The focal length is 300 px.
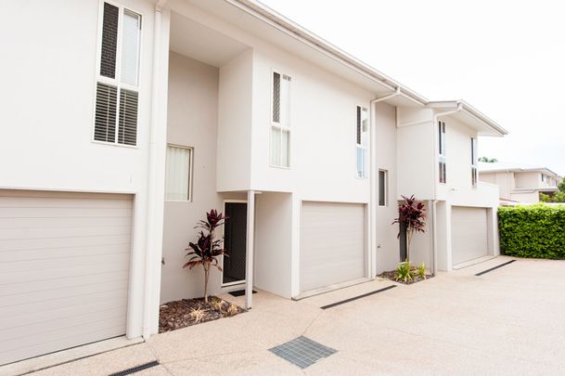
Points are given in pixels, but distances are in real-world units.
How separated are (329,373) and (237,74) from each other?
20.2ft

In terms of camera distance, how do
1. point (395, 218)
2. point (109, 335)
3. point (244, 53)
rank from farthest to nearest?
point (395, 218)
point (244, 53)
point (109, 335)

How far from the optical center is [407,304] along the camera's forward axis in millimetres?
6836

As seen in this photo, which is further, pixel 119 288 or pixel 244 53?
pixel 244 53

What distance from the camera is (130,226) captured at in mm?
4953

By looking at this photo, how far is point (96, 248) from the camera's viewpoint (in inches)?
183

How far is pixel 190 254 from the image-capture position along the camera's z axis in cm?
666

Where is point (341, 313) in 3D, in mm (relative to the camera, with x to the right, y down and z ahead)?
(1246, 2628, 6203)

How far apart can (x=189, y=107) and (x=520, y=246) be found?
16.3 meters

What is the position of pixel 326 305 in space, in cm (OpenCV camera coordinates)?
(98, 265, 664)

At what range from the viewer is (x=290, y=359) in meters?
4.26

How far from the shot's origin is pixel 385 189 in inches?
420

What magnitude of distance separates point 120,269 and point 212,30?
15.7 ft

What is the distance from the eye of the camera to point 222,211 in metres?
7.37

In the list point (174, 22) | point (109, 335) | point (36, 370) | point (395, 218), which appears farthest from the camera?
point (395, 218)

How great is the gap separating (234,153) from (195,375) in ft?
14.4

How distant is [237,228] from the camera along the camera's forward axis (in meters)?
8.06

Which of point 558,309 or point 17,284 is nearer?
point 17,284

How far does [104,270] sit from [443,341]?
5.61 m

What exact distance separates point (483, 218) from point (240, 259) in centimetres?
1269

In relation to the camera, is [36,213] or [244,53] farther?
[244,53]

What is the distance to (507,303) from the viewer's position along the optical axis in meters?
7.02

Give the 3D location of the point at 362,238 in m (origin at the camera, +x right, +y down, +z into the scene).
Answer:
(2.48, 1.55, 9.17)
